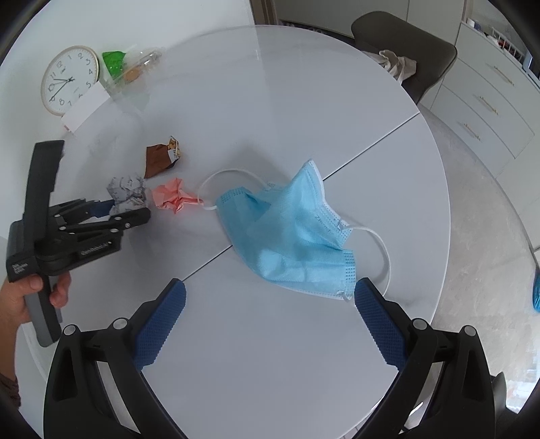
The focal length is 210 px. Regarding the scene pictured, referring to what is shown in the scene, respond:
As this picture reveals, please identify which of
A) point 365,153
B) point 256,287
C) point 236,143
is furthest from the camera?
point 236,143

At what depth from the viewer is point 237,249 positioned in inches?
7.33

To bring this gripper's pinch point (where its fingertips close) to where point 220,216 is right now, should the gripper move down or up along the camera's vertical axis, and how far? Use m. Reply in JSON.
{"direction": "up", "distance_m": 0.043}

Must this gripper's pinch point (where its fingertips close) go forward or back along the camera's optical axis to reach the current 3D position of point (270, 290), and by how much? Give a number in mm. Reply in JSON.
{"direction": "forward", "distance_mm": 50}

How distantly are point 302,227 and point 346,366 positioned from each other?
0.132m

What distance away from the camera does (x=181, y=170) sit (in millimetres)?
246

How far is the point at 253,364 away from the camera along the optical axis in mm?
156

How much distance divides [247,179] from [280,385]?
212 mm

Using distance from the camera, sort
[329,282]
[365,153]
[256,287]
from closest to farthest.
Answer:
1. [329,282]
2. [256,287]
3. [365,153]

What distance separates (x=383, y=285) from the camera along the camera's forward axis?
0.165 m

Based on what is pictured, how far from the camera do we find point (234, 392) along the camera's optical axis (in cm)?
14.6

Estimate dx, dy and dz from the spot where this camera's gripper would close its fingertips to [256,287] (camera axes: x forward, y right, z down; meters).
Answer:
(0.052, -0.013, 0.022)

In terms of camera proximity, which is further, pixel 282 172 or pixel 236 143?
pixel 236 143

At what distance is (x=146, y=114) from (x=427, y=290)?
524mm

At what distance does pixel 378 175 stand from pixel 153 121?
37.4cm

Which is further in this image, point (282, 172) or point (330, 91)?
point (330, 91)

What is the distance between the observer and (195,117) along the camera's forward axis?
0.285m

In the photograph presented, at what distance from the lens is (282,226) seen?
0.458ft

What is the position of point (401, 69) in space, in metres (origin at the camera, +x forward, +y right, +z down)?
(0.406, 0.403, -0.473)

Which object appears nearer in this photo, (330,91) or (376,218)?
(376,218)

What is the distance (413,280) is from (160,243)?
0.884ft

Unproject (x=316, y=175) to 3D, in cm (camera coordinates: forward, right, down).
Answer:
(15.4, 3.6, -3.6)

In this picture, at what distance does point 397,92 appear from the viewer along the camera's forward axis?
0.845ft

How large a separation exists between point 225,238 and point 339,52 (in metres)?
0.460

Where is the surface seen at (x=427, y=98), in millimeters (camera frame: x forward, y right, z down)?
(1062, 1258, -990)

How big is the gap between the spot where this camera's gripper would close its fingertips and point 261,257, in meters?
0.020

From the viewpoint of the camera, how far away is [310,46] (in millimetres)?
348
